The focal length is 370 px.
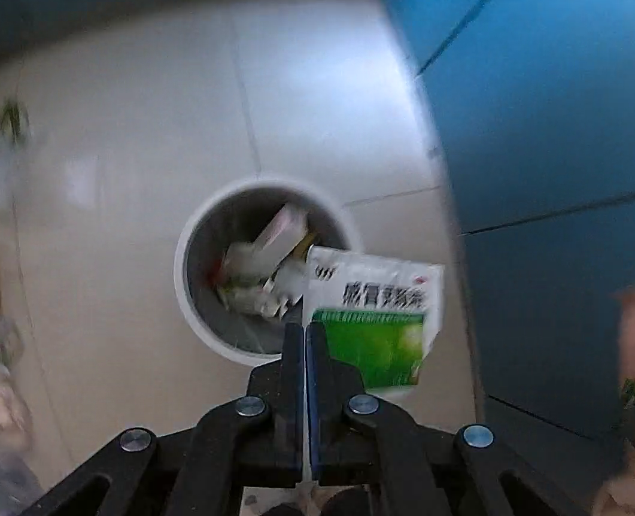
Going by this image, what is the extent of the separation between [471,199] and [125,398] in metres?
0.761

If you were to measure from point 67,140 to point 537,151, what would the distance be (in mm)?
868

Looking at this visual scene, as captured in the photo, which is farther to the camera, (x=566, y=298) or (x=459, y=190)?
(x=459, y=190)

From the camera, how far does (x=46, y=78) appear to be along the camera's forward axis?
607 millimetres

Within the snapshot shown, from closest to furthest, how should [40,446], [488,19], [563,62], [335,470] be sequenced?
[335,470], [563,62], [488,19], [40,446]

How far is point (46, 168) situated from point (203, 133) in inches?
14.47

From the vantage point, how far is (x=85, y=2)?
20.27 inches

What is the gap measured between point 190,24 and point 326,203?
1.939ft

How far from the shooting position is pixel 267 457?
7.2cm

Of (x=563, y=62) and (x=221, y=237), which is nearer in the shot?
(x=563, y=62)

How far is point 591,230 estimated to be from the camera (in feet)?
1.132

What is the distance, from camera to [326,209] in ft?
1.484

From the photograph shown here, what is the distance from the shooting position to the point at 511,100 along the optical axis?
0.421m

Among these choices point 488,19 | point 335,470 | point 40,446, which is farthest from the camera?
point 40,446

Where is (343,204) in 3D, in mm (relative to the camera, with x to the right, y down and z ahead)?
(51, -105, 707)

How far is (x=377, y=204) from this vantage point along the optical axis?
0.718 m

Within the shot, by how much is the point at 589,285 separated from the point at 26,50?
3.975ft

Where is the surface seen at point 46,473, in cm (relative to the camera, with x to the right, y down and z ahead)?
(-63.3, 53.9, 57.3)

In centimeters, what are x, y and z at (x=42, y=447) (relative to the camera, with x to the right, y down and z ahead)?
(-62.4, 46.1, 57.8)

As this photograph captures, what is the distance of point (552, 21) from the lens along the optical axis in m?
0.294

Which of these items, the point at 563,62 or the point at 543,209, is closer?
the point at 563,62

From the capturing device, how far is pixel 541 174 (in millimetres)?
410

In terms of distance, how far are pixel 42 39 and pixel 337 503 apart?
120.3 cm
